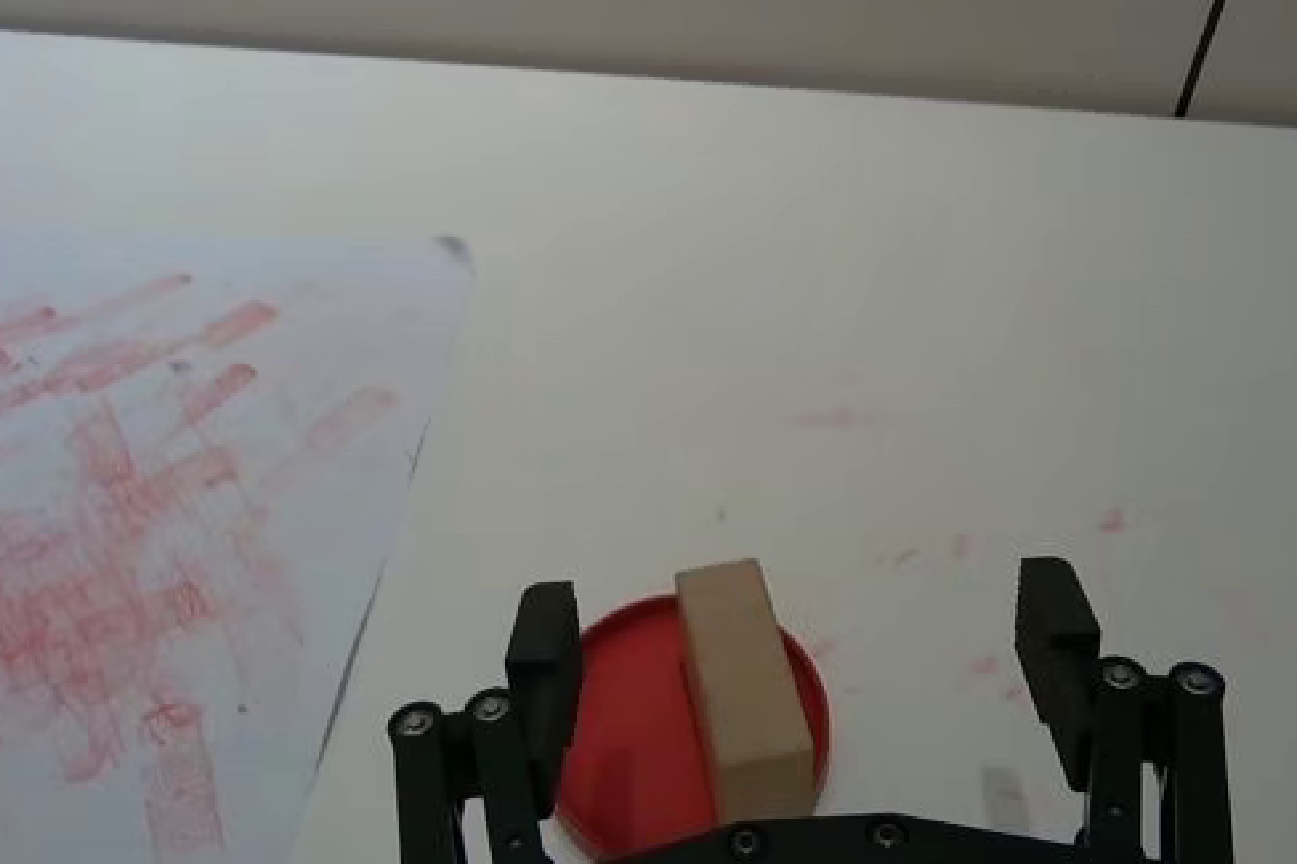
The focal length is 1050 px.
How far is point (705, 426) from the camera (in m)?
0.304
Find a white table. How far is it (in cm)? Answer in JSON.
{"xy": [1120, 307], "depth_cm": 34.6}
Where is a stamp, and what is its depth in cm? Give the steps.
Location: (740, 692)
Endpoints: (696, 702), (795, 682)
Span in the image = √((795 - 696)² + (702 - 682)²) = 101 px
Real span ≈ 2.0 cm
Distance from the camera = focal length · real span / span in the image = 1050 · 2.0 / 101 = 20.8 cm
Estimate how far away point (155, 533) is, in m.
0.270
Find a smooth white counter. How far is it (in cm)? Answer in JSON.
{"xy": [1199, 336], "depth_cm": 33.6}
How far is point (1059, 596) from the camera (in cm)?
16.7
